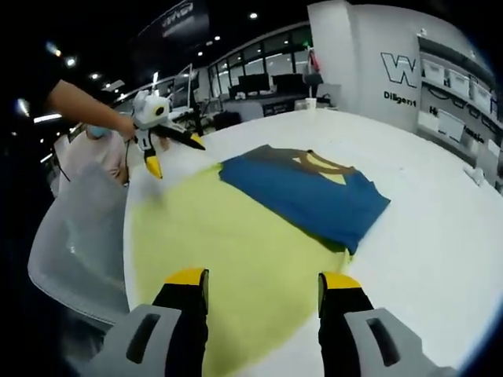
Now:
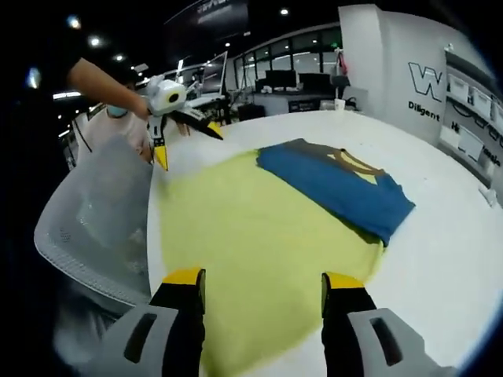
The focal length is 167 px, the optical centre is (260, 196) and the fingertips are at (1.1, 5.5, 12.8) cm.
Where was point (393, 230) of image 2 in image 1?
[363, 233]
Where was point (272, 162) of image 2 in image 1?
[234, 174]
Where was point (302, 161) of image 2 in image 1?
[265, 169]
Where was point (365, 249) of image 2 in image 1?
[330, 258]
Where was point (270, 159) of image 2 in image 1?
[232, 172]
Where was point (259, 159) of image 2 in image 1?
[222, 173]
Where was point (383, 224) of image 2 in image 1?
[350, 229]
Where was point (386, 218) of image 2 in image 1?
[355, 221]
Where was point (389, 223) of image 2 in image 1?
[358, 227]
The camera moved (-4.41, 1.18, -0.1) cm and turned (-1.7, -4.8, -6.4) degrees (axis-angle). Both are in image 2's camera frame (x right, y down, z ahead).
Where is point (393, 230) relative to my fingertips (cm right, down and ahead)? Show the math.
Match in image 1: (363, 233)
Lens distortion: too large to triangulate
Estimated depth ~ 17.8 cm
Right of the camera ~ 18.8 cm
Down from the camera ~ 4.8 cm
Offset = (right, down, depth) - fingertips = (18.8, 4.8, 17.8) - (1.1, 5.5, 12.8) = (17.7, -0.7, 5.0) cm
If I closed now, would that point be between the fingertips? no
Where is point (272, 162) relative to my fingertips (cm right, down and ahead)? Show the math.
Match in image 1: (234, 174)
Lens distortion: small
Without the rotation = (234, 174) rotated by (1.7, 4.8, 6.4) degrees = (251, 167)
Shift in x = 251 - 272 = -21 px
Pixels from centre = 251 - 260 = -9 px
Depth = (focal length * move right - pixels from centre * move ahead) / shift = (167 * (-4.41) - (-9) * (-0.1)) / (-21) = (-736.47 - 0.9) / (-21) = -737.37 / (-21) = 35.1 cm
Right of the camera ~ 2.5 cm
Down from the camera ~ -7.4 cm
Offset = (right, down, depth) - fingertips = (2.5, -7.4, 35.1) - (1.1, 5.5, 12.8) = (1.4, -12.9, 22.3) cm
If I closed now, would that point be between the fingertips? no
